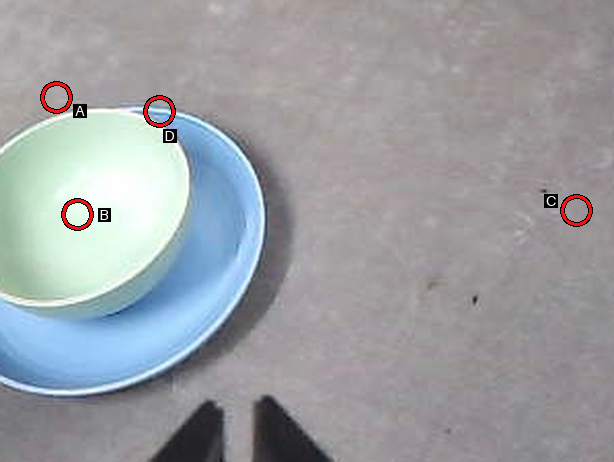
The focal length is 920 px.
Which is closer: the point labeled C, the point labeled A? The point labeled C is closer.
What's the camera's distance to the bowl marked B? It's about 22 inches away.
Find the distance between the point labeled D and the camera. It's roughly 23 inches from the lens.
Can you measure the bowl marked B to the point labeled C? Straight line: 11 inches.
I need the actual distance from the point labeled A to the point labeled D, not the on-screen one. Looks like 4 inches.
